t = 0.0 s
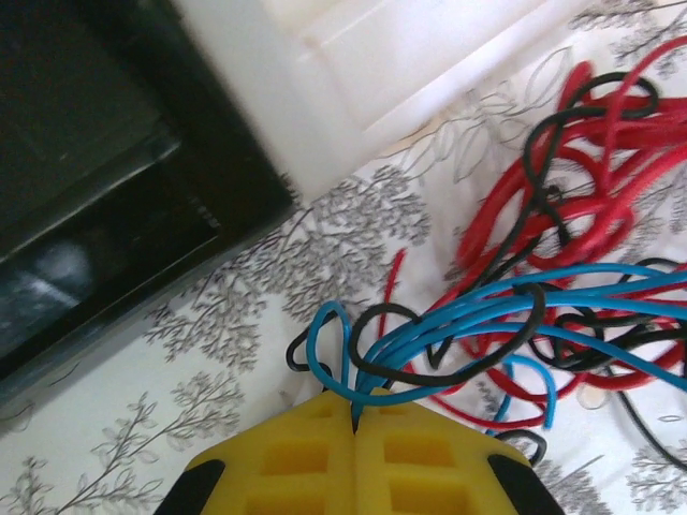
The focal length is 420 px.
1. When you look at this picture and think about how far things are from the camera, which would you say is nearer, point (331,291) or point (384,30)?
Point (384,30) is nearer.
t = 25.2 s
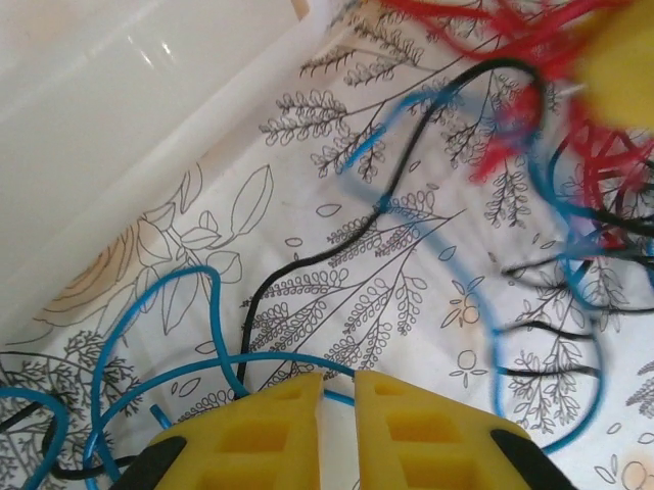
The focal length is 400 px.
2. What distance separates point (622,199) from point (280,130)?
Approximately 4.5 inches.
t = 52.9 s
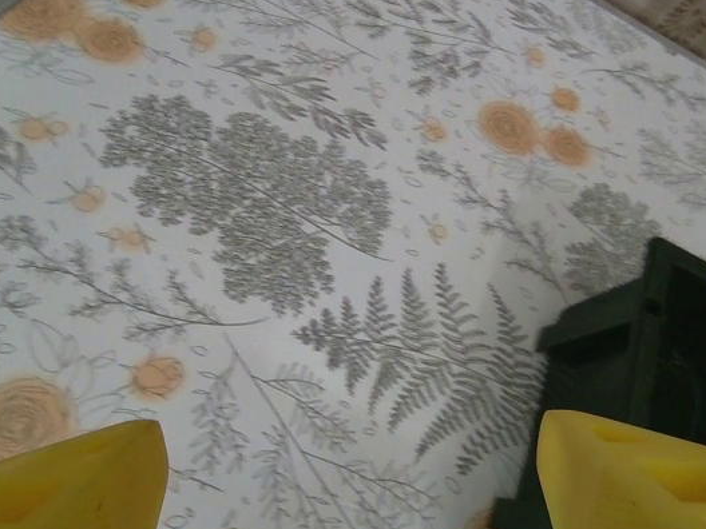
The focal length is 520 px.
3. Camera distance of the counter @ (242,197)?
Depth: 10.6 inches.
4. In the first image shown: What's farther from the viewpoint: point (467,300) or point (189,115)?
I'd go with point (467,300).
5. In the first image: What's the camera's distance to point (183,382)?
Looks like 4.3 inches.
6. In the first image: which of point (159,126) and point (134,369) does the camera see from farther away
Point (134,369) is further away.
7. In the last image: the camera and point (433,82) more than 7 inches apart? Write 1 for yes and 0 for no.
1
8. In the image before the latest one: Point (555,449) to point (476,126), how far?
approx 3.9 inches
